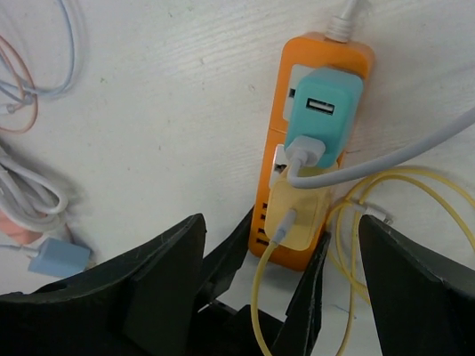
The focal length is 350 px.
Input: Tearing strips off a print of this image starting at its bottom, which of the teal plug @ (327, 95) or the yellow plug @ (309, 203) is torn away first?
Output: The yellow plug.
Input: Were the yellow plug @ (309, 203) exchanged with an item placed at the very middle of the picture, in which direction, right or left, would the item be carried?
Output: Right.
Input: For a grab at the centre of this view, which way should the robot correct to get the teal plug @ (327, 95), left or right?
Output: Right.
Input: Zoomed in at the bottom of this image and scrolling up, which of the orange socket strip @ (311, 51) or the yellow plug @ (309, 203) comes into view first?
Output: The yellow plug.
